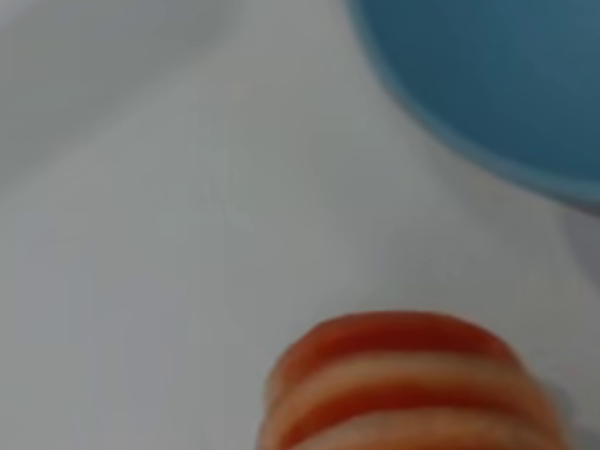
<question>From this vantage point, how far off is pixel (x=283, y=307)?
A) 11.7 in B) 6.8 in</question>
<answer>A</answer>
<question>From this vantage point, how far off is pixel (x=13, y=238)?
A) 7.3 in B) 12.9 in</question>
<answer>B</answer>
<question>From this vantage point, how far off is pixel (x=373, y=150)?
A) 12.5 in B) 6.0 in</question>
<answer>A</answer>
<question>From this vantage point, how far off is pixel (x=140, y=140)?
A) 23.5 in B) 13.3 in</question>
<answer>B</answer>
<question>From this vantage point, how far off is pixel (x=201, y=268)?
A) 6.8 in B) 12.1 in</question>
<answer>B</answer>
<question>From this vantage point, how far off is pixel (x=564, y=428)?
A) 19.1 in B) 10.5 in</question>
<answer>B</answer>
